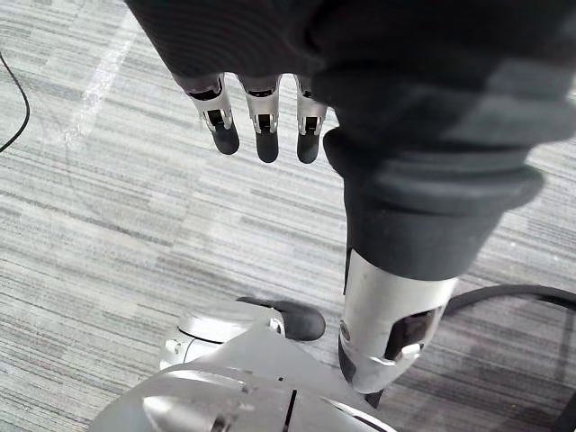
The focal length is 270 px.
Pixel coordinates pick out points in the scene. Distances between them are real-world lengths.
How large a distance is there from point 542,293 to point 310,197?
52.2cm

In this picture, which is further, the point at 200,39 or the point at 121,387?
the point at 121,387

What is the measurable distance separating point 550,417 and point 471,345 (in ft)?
0.655

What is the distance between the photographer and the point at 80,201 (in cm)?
59.1

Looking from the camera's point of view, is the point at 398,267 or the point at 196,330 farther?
the point at 196,330

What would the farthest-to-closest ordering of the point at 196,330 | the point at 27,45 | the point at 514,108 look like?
the point at 27,45, the point at 196,330, the point at 514,108

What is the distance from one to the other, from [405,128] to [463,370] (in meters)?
0.642

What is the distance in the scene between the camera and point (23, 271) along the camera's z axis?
0.559 m

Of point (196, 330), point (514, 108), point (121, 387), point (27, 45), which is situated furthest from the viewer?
point (27, 45)

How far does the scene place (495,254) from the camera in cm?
58.4

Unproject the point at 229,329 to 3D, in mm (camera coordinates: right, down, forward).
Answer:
(-69, 110, 283)

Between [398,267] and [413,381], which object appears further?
[413,381]

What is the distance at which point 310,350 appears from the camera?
1.752ft

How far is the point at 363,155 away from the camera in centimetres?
6.7

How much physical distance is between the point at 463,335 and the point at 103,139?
0.881m

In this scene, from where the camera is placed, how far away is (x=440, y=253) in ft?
0.238

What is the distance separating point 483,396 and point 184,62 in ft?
2.308

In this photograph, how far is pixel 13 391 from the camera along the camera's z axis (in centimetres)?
51.2

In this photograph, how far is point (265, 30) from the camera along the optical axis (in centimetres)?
6.8

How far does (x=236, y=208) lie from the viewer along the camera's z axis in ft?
1.948

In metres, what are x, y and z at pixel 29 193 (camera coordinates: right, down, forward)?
(-0.582, -0.068, 0.593)

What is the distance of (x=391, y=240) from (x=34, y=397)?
0.756 meters

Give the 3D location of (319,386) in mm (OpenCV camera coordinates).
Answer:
(16, 111, 187)
